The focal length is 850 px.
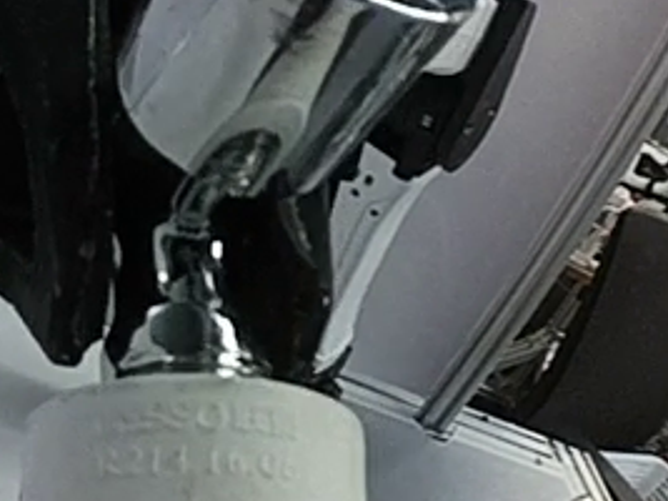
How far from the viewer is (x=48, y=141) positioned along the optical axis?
9.7 cm

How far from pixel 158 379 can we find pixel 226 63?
31mm

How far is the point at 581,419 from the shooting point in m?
1.537

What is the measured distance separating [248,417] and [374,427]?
85.9cm

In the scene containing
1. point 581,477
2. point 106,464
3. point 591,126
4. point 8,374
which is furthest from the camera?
point 581,477

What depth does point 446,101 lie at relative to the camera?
0.496 m

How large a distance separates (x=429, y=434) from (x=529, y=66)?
16.71 inches

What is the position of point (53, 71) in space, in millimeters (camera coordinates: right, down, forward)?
(-36, -23, 104)

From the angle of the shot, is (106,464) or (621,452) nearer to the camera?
(106,464)

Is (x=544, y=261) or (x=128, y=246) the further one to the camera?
(x=544, y=261)

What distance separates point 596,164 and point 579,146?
27mm

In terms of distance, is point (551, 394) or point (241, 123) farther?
point (551, 394)

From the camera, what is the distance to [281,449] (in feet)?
0.253

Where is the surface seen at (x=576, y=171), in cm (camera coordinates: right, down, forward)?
(25.4, -8.0, 86.5)

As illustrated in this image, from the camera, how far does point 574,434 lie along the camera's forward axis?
1.542m

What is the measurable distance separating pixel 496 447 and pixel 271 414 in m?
0.987

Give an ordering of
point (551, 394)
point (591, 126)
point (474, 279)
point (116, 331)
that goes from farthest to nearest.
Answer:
point (551, 394)
point (474, 279)
point (591, 126)
point (116, 331)

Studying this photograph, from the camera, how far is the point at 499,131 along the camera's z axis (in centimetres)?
83.6

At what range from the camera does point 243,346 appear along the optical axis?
0.309 feet

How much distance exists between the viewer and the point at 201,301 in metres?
0.093

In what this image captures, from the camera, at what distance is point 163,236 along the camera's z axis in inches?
3.74

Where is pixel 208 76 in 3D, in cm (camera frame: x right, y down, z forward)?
(-1.2, -1.7, 8.2)

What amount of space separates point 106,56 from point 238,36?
0.128 ft
